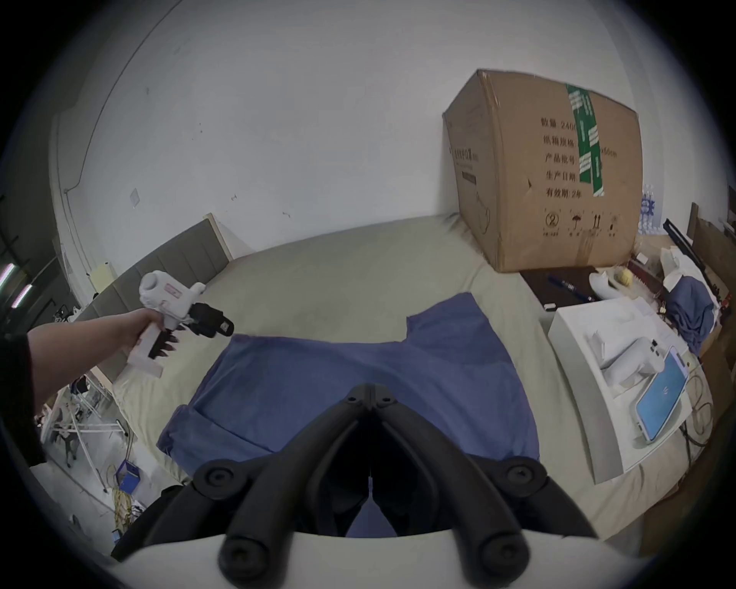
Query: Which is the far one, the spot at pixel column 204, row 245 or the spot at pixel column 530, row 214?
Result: spot at pixel column 204, row 245
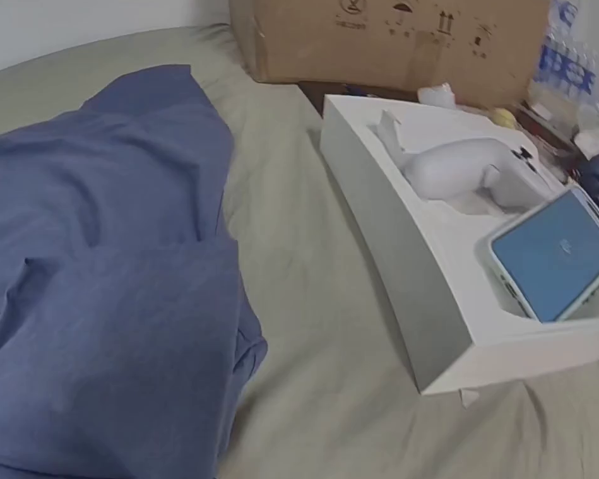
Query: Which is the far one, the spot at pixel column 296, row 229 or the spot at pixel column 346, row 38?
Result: spot at pixel column 346, row 38
